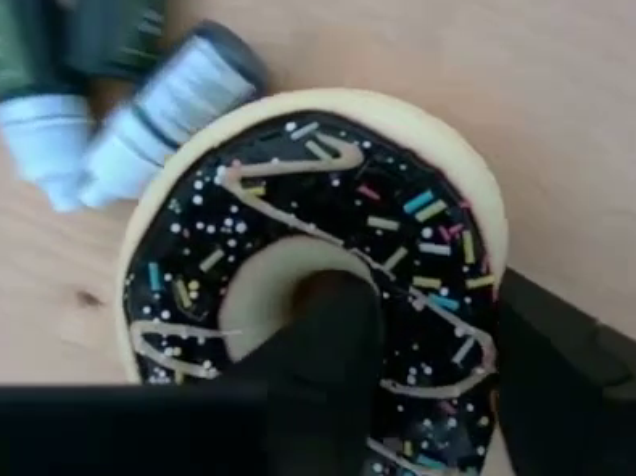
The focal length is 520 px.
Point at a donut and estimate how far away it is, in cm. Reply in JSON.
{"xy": [329, 180], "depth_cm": 8.2}
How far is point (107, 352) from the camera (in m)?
0.127
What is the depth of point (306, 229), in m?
0.084
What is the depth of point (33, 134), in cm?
10.8
